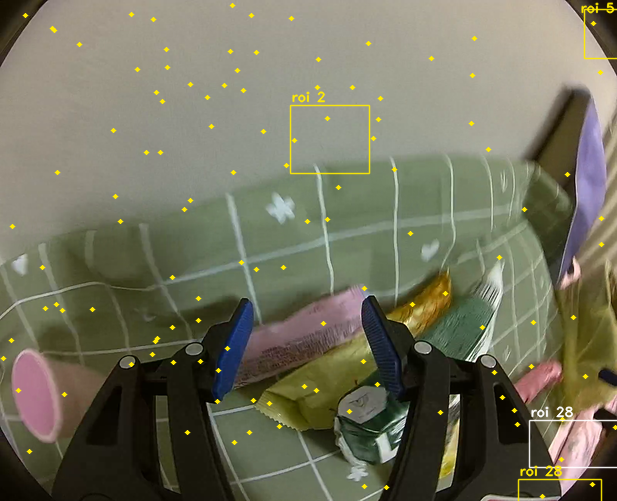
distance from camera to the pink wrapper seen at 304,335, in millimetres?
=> Roughly 127 mm.
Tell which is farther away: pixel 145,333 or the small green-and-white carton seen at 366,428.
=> Pixel 145,333 is further.
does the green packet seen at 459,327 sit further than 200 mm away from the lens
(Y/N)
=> N
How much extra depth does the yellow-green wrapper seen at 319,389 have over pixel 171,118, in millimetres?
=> The gap is 34 mm.
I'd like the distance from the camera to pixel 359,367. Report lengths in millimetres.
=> I'd estimate 117 mm.
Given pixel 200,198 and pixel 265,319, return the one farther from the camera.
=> It's pixel 265,319.
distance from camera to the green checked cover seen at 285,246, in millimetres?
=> The green checked cover seen at 285,246 sits about 126 mm away.
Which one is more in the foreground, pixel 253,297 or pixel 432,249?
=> pixel 253,297
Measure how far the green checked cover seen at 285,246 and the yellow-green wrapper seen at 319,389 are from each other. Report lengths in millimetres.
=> Around 80 mm, point to point.
